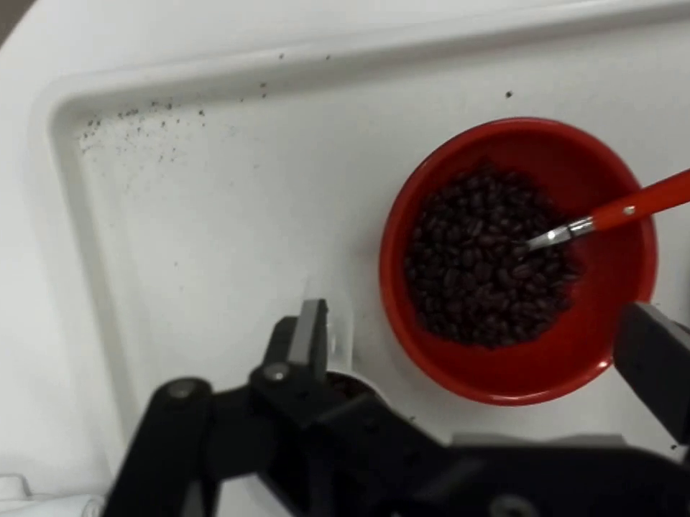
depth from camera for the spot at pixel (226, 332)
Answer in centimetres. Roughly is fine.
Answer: approximately 35cm
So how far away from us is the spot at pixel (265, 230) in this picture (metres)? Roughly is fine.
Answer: approximately 0.34m
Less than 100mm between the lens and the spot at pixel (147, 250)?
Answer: no
